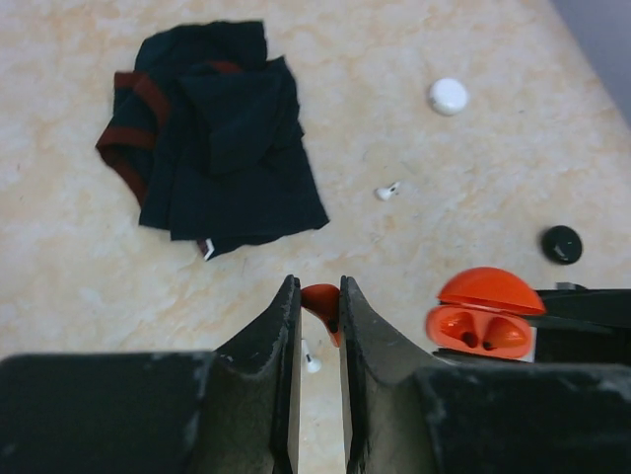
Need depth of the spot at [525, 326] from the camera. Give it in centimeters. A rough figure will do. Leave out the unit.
18
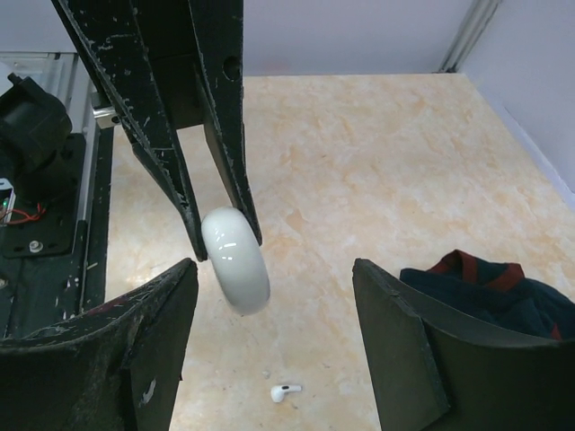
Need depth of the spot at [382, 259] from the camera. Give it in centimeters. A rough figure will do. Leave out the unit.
47
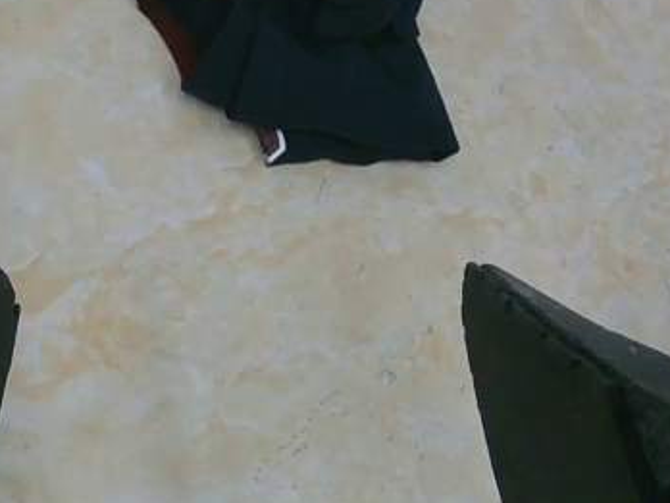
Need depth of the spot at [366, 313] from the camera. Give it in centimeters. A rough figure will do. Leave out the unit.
45
